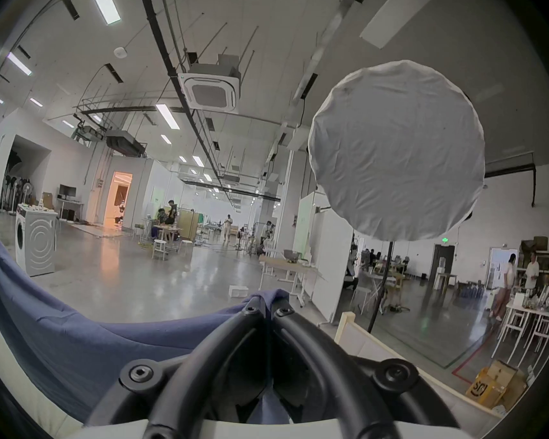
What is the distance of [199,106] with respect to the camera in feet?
9.435

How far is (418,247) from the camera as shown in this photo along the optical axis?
688.8cm

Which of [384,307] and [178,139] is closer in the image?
[384,307]

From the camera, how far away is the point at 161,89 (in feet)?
12.135

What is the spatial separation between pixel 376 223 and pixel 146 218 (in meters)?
7.049

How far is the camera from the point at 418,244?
6.927 metres

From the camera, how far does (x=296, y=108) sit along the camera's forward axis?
4244 millimetres

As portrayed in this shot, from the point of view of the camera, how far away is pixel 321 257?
3217 millimetres

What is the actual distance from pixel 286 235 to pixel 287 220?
1.593 ft

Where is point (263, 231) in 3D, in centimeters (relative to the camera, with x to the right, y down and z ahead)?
(-42.4, 47.4, 706.7)

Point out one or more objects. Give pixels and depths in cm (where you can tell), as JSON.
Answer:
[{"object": "round white diffuser", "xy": [394, 151], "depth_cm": 59.6}, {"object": "fabric", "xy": [266, 300]}]

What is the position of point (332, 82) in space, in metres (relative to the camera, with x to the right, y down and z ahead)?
(1.483, -3.424, 3.592)

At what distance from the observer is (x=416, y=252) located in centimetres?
694.8

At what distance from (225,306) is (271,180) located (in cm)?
583.4

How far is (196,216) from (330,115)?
648.3 centimetres

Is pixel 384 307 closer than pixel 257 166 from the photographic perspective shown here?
Yes

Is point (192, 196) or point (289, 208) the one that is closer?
point (289, 208)

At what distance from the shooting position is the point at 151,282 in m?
2.482
